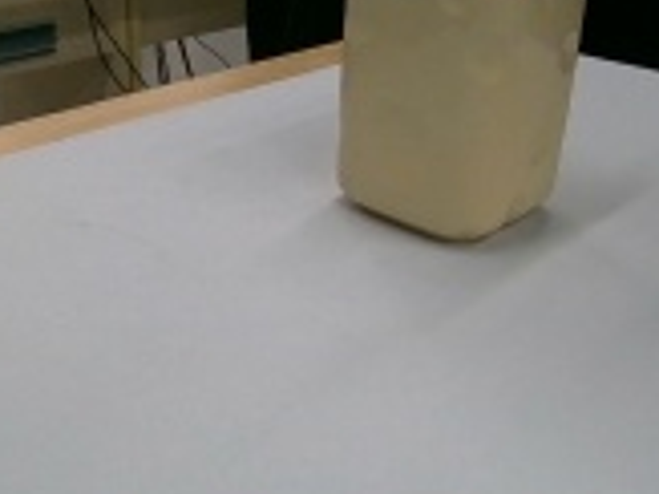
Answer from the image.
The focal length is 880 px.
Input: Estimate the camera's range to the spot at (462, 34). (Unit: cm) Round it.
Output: Roughly 34 cm from the viewpoint.
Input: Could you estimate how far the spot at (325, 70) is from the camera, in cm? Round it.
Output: Around 62 cm.
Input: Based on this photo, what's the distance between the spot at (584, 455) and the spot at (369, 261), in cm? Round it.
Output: Somewhere around 13 cm.
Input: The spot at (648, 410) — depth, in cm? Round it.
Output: Maybe 29 cm.
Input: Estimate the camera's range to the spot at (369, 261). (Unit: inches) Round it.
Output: The depth is 15 in.
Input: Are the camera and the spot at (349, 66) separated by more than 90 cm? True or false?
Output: false
